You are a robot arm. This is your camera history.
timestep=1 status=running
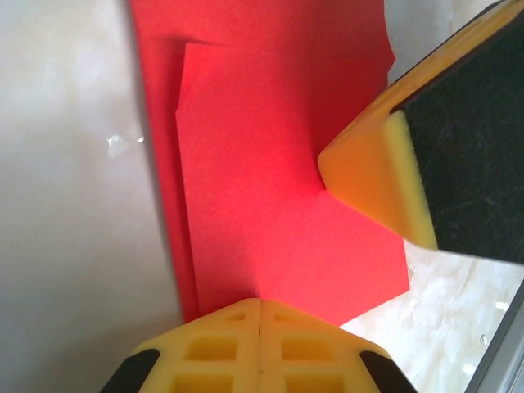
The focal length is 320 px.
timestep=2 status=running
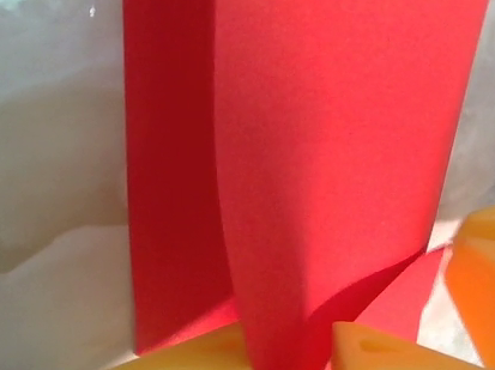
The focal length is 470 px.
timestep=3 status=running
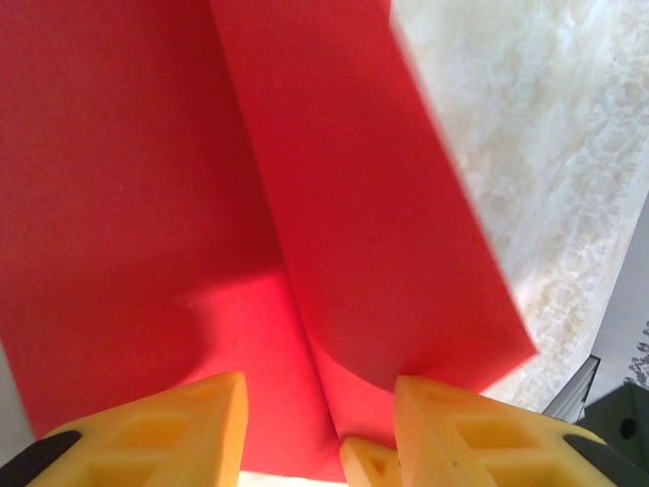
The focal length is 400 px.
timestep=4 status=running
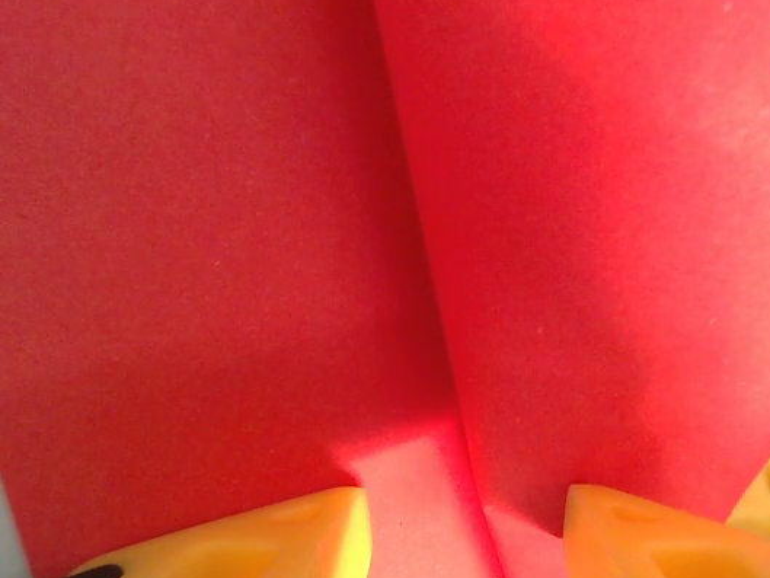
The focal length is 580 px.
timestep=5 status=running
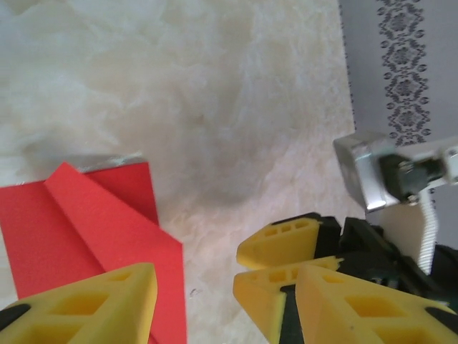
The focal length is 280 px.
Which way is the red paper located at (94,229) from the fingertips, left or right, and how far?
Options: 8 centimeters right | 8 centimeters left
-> 8 centimeters left
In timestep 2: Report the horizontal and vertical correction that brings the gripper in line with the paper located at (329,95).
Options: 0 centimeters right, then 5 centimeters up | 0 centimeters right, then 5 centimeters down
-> 0 centimeters right, then 5 centimeters up
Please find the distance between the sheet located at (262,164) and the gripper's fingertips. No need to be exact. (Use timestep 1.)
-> 4 centimeters
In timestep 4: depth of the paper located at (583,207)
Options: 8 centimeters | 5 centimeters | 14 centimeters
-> 8 centimeters
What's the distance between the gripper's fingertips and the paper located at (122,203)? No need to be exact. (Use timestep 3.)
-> 6 centimeters
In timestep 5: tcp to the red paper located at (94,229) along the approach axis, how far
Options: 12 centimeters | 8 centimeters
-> 8 centimeters
